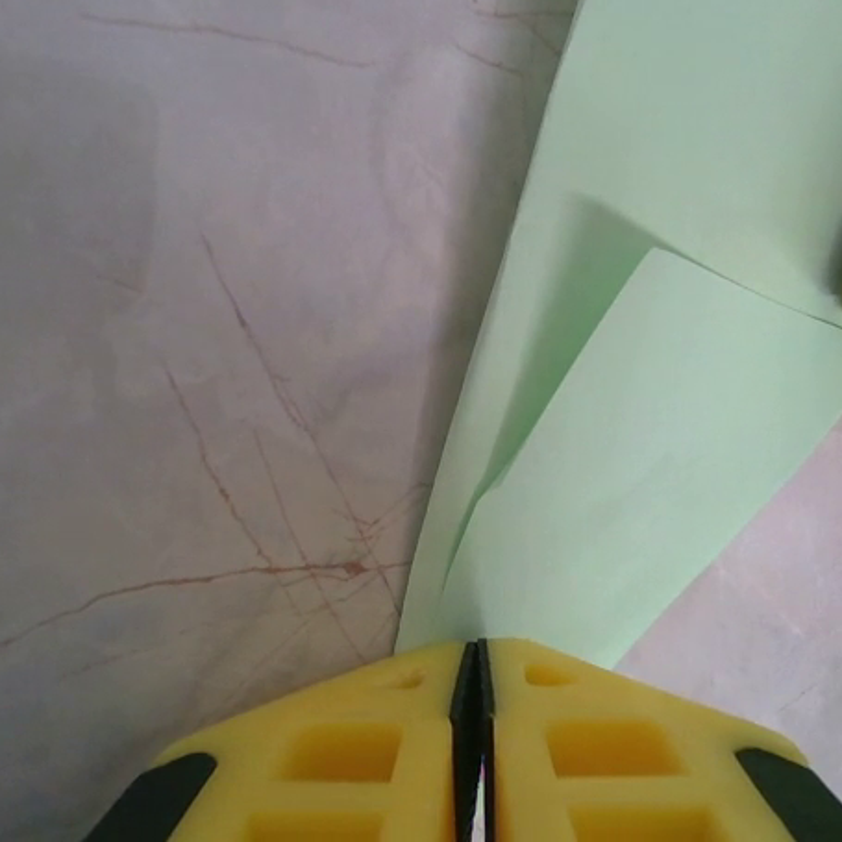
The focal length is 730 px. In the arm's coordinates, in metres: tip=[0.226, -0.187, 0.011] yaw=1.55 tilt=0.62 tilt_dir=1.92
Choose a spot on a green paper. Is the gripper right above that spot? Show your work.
Green paper: at (607, 513)
Where the gripper would land: (468, 674)
Gap right in the image ≈ 0.022 m
Gap up in the image ≈ 0.016 m
Image right, in the arm's axes = (cos(yaw), sin(yaw)) = (cos(1.55), sin(1.55)) = (0.021, 1.000)
Image up, in the arm's axes = (-sin(yaw), cos(yaw)) = (-1.000, 0.021)
Move = gap right · image right + gap up · image up = 0.022 · (0.021, 1.000) + 0.016 · (-1.000, 0.021) = (-0.016, 0.022) m
Target = tip + move = (0.226, -0.187) + (-0.016, 0.022) = (0.210, -0.165) m
Distance to move = √((-0.016)² + 0.022²) = 0.027 m
Lined up (within 0.02 m)? 0.027 ≥ 0.02, so no
